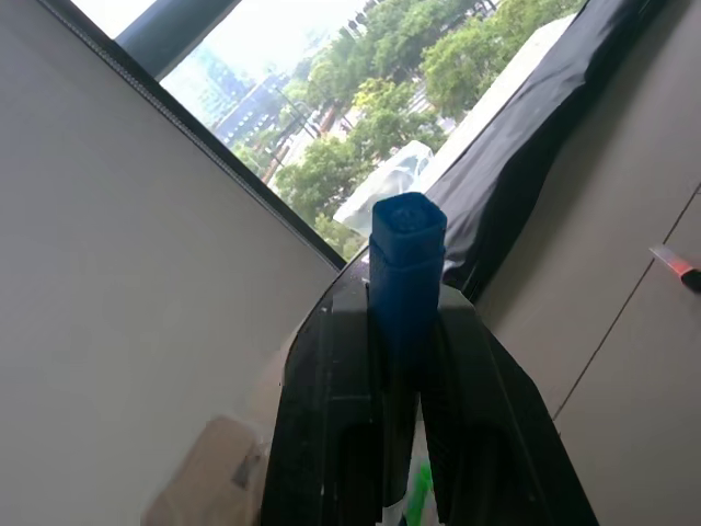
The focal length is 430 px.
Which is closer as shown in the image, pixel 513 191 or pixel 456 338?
pixel 456 338

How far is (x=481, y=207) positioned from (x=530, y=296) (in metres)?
0.079

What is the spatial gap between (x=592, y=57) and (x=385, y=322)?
16.33 inches

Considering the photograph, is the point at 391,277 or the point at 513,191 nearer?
the point at 391,277

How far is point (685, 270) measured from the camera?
0.235 meters

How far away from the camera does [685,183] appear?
27.3cm

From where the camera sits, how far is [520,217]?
36.0 cm

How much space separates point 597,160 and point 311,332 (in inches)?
14.09

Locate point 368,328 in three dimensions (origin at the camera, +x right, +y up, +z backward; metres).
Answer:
(0.003, -0.011, -0.072)

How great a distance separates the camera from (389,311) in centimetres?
7.1

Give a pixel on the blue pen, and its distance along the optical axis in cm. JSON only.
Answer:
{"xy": [406, 256], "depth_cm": 6.5}

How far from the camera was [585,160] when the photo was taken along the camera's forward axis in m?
0.360

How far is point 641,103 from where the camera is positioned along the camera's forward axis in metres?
0.356

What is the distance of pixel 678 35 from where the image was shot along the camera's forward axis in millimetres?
384

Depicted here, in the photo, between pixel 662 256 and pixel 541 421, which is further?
pixel 662 256

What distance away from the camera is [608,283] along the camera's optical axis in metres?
0.264

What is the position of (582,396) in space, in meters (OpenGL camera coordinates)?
(0.124, -0.070, -0.229)

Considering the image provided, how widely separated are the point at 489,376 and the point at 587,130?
1.299 feet
